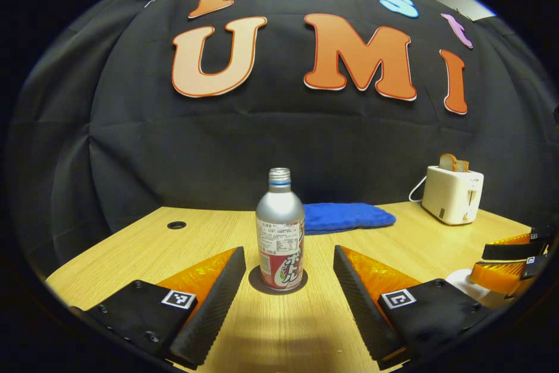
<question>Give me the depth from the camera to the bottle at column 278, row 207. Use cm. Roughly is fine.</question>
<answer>19 centimeters</answer>
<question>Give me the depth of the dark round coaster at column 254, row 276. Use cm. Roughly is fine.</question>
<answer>24 centimeters</answer>
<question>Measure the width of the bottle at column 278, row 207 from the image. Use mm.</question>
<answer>52 millimeters</answer>
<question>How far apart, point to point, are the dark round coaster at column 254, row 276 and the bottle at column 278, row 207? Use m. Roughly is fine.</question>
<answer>0.14 meters</answer>
